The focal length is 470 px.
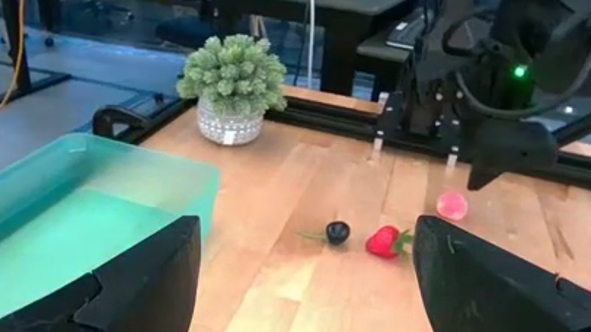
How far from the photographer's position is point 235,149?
659 mm

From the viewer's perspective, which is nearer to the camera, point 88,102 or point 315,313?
point 315,313

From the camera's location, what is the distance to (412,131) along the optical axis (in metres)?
0.720

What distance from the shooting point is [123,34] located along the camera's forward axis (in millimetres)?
3790

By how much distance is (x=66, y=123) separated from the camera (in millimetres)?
2863

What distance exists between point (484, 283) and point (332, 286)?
37.3 centimetres

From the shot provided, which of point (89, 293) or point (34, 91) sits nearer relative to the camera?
point (89, 293)

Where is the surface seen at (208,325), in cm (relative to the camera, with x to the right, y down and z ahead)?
(-7.1, 12.9, 38.1)

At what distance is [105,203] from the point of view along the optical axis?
508 millimetres

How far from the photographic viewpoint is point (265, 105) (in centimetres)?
63.0

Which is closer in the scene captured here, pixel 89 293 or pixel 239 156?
pixel 89 293

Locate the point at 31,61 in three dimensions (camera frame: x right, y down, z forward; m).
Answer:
(-2.069, -0.814, 3.534)

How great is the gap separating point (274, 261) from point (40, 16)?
4.273 metres

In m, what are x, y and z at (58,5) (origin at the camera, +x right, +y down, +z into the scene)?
(-1.981, -1.346, 3.786)

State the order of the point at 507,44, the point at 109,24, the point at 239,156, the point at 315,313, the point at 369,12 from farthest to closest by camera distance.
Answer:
the point at 109,24
the point at 369,12
the point at 239,156
the point at 507,44
the point at 315,313

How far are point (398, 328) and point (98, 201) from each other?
1.102 feet

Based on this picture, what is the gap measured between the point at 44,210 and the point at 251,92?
0.289m

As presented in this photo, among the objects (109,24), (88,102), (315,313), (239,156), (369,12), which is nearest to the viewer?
(315,313)

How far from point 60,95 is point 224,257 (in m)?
3.243

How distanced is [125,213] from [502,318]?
0.475 meters

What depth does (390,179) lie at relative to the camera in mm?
633

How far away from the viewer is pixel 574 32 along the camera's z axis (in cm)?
35.3

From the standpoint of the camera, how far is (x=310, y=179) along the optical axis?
23.98 inches
